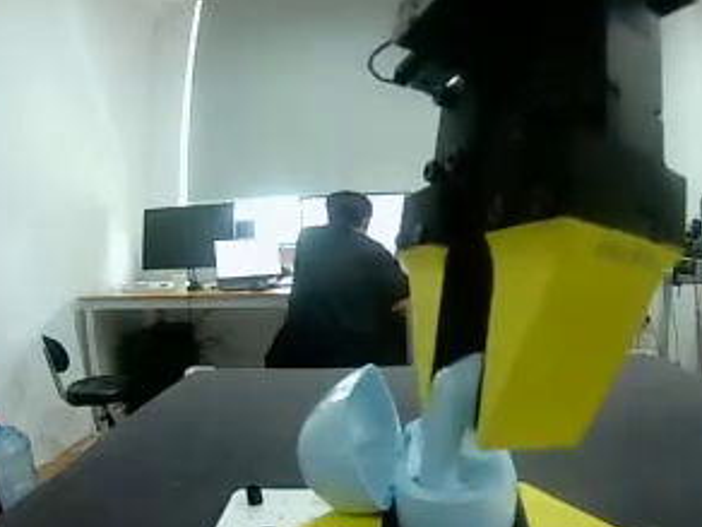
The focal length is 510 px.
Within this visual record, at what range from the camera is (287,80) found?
2736 mm

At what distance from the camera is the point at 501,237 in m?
0.074

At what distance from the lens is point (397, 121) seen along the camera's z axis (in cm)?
267.1

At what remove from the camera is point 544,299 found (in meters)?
0.064

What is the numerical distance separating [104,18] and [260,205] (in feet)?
4.603

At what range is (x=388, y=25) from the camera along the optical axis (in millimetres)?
2662

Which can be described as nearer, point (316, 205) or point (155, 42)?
point (316, 205)

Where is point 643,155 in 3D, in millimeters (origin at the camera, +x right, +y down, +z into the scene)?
(42, -17, 64)

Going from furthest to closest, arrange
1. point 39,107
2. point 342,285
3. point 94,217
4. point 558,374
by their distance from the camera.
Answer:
1. point 94,217
2. point 39,107
3. point 342,285
4. point 558,374

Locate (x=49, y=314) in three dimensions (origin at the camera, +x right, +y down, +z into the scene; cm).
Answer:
(-139.1, 19.7, 200.3)

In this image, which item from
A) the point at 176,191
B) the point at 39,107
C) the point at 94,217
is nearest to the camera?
the point at 39,107

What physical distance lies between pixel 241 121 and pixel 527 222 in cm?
289.8

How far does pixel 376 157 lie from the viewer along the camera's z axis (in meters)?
2.687

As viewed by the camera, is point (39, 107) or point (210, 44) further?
point (210, 44)

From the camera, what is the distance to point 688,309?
2.143 m

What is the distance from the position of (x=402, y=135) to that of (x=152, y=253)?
1.464m

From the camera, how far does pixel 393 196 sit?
2.499m

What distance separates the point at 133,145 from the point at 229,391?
250.8 centimetres

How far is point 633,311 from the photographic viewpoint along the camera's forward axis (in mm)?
67

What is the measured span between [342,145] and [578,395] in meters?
2.718

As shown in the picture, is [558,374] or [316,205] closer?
[558,374]

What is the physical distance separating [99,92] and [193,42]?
725 mm

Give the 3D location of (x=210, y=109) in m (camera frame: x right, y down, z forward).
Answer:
(-0.846, -0.891, 2.796)
